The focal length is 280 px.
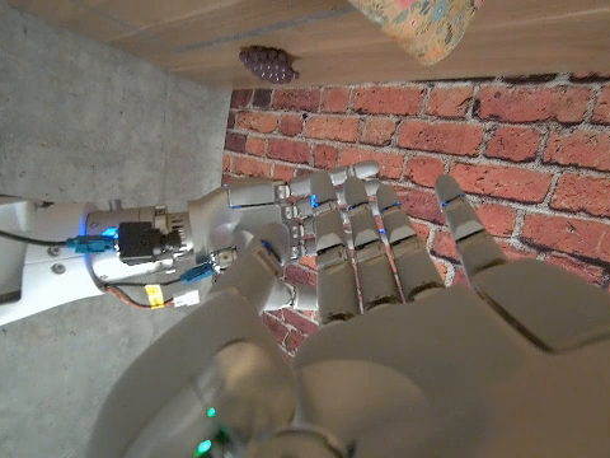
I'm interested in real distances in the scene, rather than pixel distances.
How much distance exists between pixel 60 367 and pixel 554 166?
1361 millimetres

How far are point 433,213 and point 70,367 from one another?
114.8 centimetres

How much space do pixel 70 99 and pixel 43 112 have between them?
0.065 meters

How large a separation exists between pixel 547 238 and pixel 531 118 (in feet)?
0.674

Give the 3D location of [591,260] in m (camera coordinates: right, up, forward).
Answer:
(0.496, -0.049, 0.432)

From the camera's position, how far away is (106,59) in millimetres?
853

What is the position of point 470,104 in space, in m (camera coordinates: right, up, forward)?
(0.342, 0.234, 0.548)

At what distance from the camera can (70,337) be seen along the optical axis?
0.938 meters

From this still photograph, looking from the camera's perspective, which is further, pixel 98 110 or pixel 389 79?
pixel 98 110

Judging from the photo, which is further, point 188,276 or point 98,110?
point 98,110

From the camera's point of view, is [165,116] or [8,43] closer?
[8,43]

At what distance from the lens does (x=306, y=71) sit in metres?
0.710

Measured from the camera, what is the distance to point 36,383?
90.5 cm

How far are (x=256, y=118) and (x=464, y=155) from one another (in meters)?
0.666

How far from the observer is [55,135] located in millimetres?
815

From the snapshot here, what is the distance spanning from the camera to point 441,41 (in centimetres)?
29.7

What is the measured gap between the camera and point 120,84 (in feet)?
2.917

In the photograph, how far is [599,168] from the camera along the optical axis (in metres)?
0.423

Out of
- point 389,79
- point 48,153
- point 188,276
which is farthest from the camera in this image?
point 48,153

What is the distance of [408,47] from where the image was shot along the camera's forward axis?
1.019 feet

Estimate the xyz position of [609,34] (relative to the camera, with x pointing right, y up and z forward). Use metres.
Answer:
(0.406, 0.238, 0.336)

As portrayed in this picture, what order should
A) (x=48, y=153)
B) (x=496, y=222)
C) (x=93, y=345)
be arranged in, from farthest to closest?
(x=93, y=345) > (x=48, y=153) > (x=496, y=222)

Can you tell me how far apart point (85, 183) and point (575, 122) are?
116.4 centimetres
